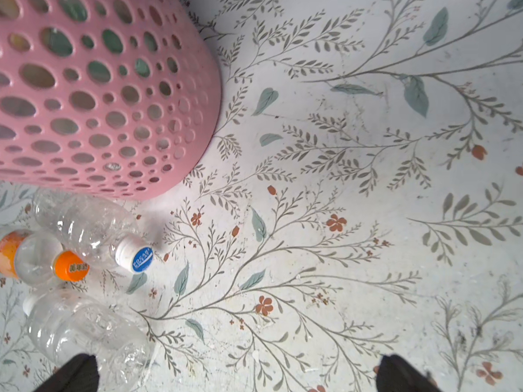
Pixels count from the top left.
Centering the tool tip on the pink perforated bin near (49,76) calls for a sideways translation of 100 mm to the left.
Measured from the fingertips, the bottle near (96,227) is 234 mm away.
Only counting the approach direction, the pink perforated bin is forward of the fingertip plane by 113 mm.
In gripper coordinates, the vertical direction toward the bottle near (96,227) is down.
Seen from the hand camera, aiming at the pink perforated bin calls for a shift up.
